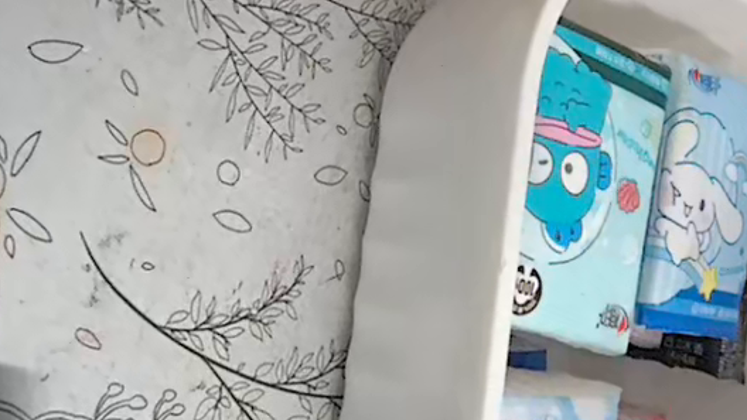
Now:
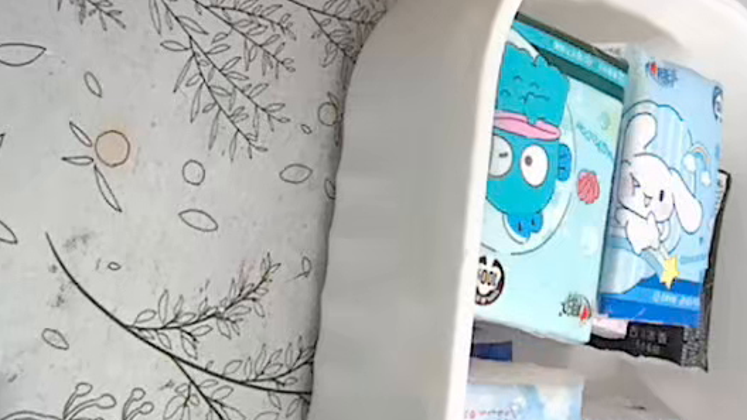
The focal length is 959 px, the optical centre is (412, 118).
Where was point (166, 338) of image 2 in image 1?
[198, 340]
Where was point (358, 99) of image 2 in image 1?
[394, 101]
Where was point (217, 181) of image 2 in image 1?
[251, 182]
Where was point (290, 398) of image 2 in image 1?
[321, 401]
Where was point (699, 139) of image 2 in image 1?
[741, 148]
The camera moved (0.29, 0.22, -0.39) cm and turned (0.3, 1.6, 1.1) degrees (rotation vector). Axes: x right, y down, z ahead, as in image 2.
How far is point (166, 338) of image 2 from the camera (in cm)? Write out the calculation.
In image 1: (198, 340)
Lens distortion: small, but non-square pixels can throw off triangulation
Depth by eye ≈ 23.3 cm
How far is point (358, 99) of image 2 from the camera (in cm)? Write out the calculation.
In image 1: (394, 101)
Lens distortion: small
Corrected for the turn = (394, 101) rotated by (-0.3, -1.6, -1.1) degrees = (367, 107)
Shift in x = 367 - 358 = 9 px, too small to triangulate
Depth by eye ≈ 26.0 cm
